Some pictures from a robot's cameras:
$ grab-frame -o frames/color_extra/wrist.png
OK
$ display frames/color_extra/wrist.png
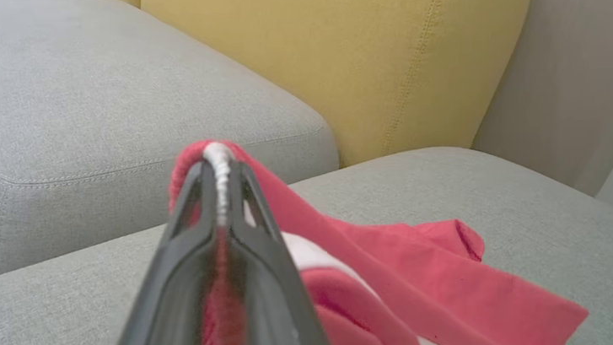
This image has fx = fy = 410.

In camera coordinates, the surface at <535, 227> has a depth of 47.1 centimeters.
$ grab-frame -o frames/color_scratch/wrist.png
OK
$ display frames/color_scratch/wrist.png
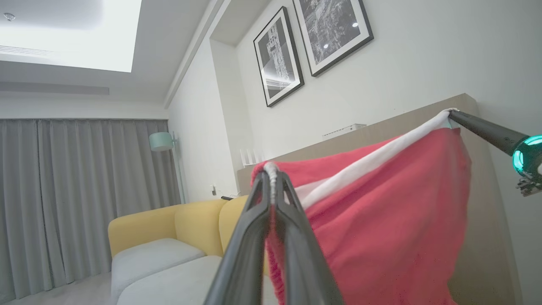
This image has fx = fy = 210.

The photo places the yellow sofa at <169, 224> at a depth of 235.6 centimeters.
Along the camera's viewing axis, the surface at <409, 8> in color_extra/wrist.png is 66.2 centimeters out.
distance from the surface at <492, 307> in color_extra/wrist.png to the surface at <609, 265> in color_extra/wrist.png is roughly 24.3 centimeters
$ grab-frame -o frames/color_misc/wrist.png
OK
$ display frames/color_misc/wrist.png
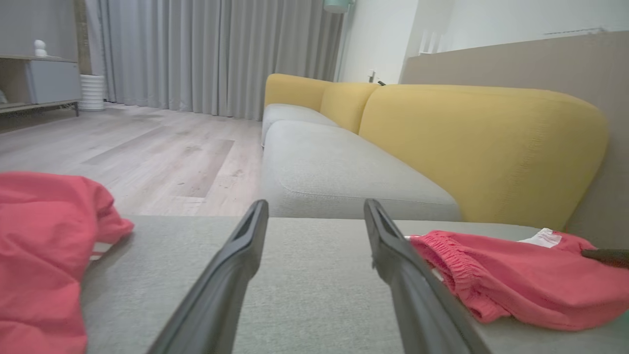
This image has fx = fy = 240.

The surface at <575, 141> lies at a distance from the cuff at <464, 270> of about 66.5 centimeters.
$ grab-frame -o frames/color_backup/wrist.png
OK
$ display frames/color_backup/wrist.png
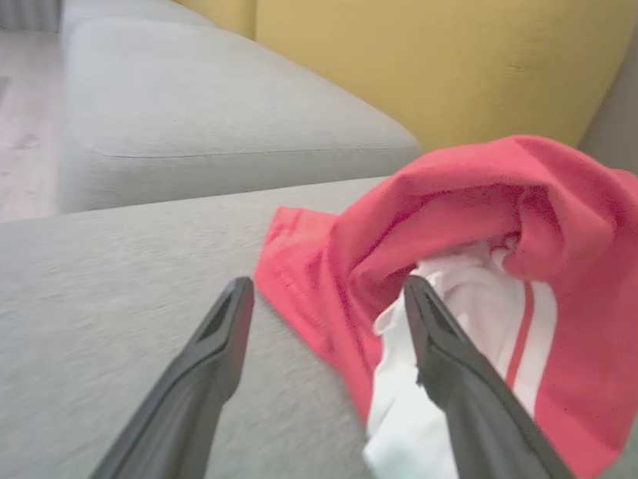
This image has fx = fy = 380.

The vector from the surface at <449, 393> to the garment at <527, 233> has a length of 6.7 centimeters.
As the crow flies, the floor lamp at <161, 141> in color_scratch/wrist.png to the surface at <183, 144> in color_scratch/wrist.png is 31.1 centimeters.
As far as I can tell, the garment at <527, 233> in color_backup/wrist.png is 11.7 centimeters from the camera.
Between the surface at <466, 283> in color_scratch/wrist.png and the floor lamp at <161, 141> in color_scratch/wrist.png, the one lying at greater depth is the floor lamp at <161, 141> in color_scratch/wrist.png.
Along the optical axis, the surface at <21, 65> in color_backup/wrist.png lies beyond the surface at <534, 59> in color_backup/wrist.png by 132.1 centimeters.
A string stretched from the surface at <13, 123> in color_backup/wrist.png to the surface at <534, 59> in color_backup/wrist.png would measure 156.5 centimeters.
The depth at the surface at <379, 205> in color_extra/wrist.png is 44.7 centimeters.
